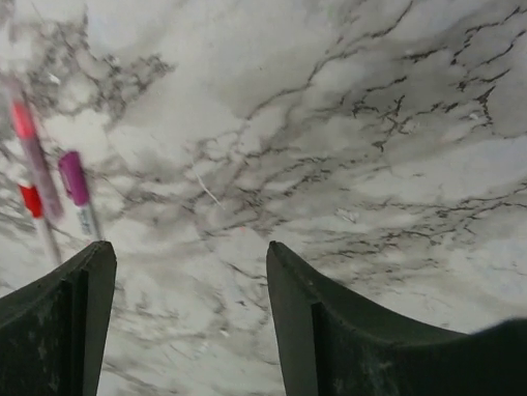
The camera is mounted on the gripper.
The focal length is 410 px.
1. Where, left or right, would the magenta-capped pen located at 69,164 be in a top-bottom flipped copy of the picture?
left
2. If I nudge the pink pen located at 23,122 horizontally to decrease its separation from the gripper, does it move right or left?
right
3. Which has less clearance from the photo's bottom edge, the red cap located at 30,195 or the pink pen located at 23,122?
the red cap
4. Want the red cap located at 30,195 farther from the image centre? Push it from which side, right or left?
right
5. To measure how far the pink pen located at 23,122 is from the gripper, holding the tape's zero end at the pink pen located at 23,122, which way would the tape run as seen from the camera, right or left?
right
